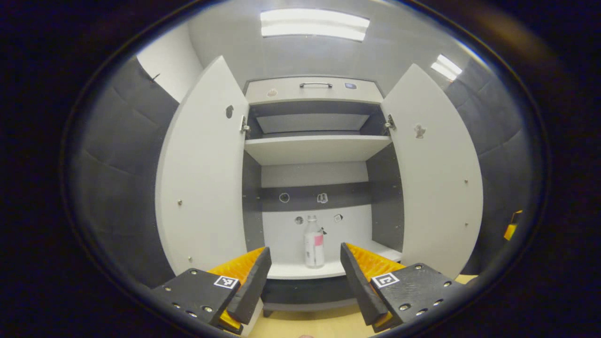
I'd like the distance from the camera to the spot at column 357, row 85. Answer: 18.5 inches
How long would a straight line from the spot at column 210, row 209 to the white cabinet at column 312, row 150 be? Answer: 15.7 inches
Can you tell how far the white cabinet at column 312, row 150 is from the camera? Answer: 20.9 inches
I want to know how far the spot at column 304, row 207 is from the spot at column 357, row 85. Answer: 24.6 inches
Hey, which is nearer the camera, the spot at column 389, row 234 or the spot at column 346, row 216? Answer: the spot at column 389, row 234
How far is the spot at column 303, row 77 to the spot at column 346, row 216? Answer: 27.5 inches
How far does the camera sit from the spot at column 210, row 209? Answer: 8.9 inches
How far off is the spot at column 389, row 234 from the spot at column 385, row 208? Answer: 4.8 inches
